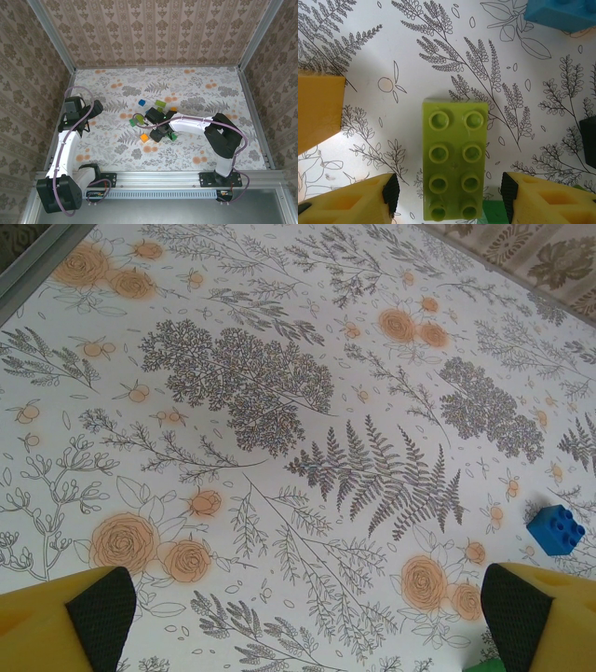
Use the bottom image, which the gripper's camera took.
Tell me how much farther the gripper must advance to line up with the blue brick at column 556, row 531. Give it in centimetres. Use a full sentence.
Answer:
The blue brick at column 556, row 531 lies ahead of the gripper tips, along the gripper axis, by 17.5cm.
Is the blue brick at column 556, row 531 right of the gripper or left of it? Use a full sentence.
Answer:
Horizontally, the blue brick at column 556, row 531 is offset from the gripper to the right.
